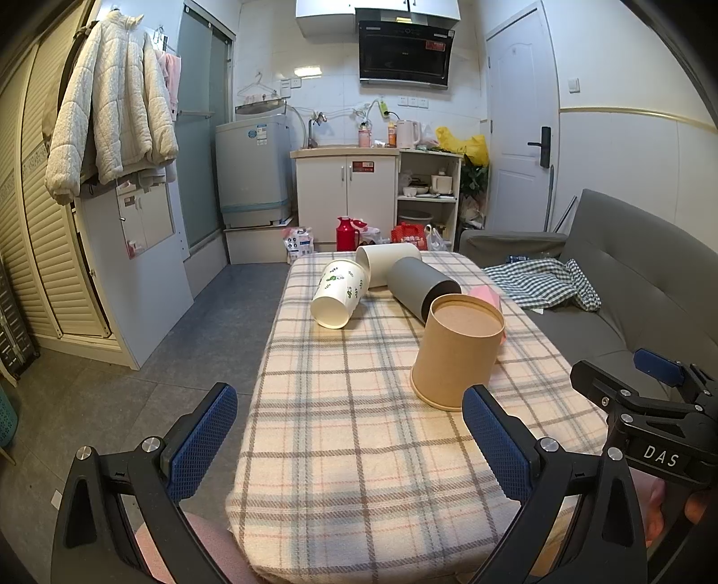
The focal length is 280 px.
Prompt: I need to know: is the ceiling lamp at (308,71) nearer the camera than the point at (368,535) is?
Response: no

Prompt: Along the viewing direction, how far away is the point at (503,124) (meters)?
Response: Its depth is about 1.484 metres.

Prompt: Which one is more in the foreground, the point at (387,435) or the point at (392,165)?
Response: The point at (387,435) is closest.

Prompt: Along the camera's optical axis, how much farther is the point at (528,320) than the point at (276,532) (meters)?
Response: 0.230 metres more distance.

Prompt: What's the camera depth reading for the point at (353,137) (meters)?
Response: Maybe 1.947 metres.

Prompt: Please give distance of the point at (392,165) from the ceiling lamp at (308,71). I need it in meters.
Response: My estimate is 1.165 metres.

Prompt: how far is it the point at (387,435) to the point at (368,535)
I need it in meters.
Response: That's roughly 0.096 metres.

